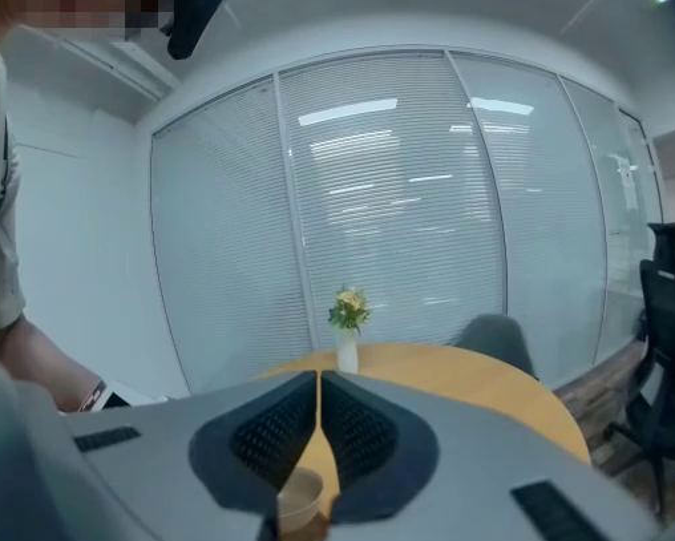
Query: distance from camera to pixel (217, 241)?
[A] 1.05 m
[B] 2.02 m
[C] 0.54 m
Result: [A]
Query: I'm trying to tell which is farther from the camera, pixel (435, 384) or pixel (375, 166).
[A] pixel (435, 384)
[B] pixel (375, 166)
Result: [B]
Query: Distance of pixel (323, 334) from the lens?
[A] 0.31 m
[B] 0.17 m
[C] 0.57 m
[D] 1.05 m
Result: [D]
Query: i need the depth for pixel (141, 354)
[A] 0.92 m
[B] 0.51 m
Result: [A]
